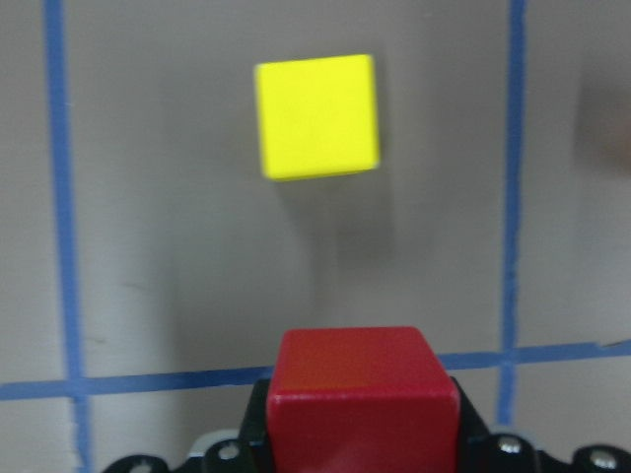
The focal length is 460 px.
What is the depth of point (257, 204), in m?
0.218
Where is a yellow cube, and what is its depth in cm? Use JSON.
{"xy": [316, 102], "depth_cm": 20.0}
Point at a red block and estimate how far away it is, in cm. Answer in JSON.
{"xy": [365, 401], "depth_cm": 11.4}
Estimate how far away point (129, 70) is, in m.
0.203
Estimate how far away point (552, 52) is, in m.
0.219
